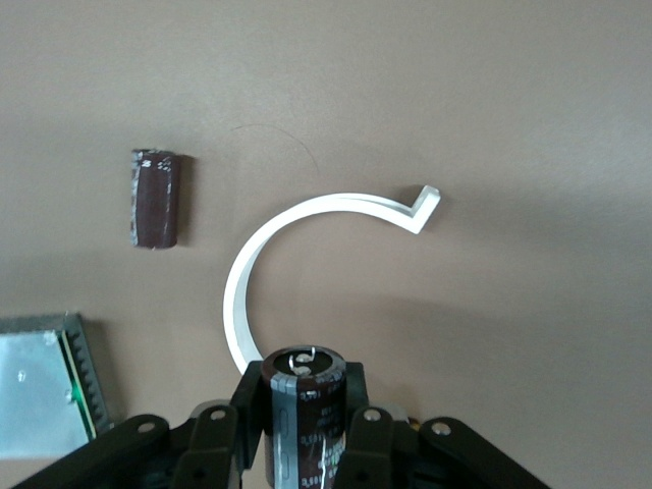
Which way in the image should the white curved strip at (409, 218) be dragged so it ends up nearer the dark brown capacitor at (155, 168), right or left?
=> left
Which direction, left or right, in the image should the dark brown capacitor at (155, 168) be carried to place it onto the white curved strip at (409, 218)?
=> right
